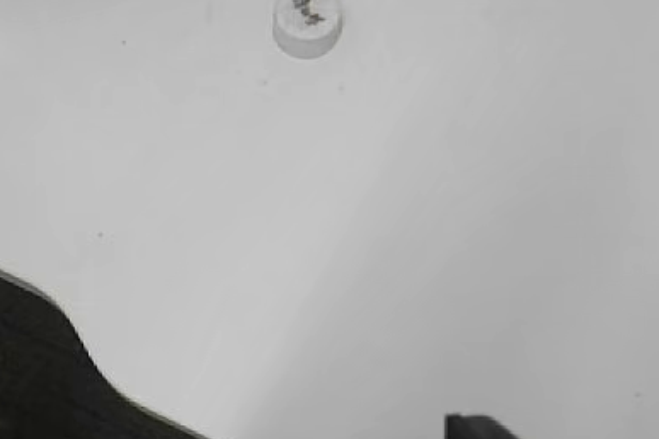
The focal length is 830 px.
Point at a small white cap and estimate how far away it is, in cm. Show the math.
Position in the image: (307, 12)
Edge pixels: (275, 23), (341, 23)
Size in the image = 341 - 275 = 66 px
Actual size ~ 2.8 cm
Distance = focal length * actual size / size in the image = 830 * 2.8 / 66 = 35.2 cm
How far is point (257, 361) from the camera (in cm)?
32.4
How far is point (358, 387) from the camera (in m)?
0.32
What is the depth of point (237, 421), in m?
0.32
